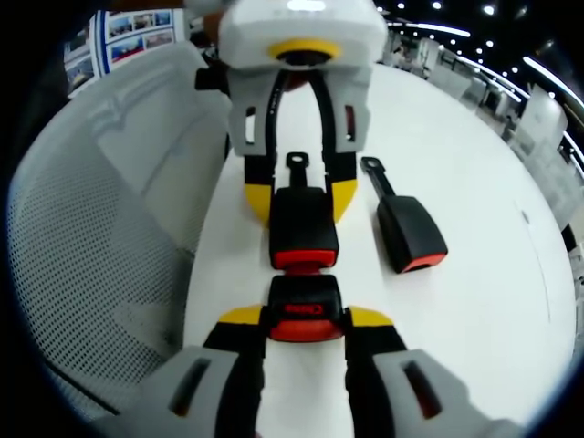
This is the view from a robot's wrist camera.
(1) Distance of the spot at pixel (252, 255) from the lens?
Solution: 15.9 cm.
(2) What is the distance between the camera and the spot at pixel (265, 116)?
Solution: 10.9 cm.
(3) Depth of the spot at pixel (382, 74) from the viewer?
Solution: 70.0 cm.
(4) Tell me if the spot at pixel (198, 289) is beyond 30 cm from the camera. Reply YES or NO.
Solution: NO.
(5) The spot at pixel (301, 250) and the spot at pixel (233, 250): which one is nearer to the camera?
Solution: The spot at pixel (301, 250).
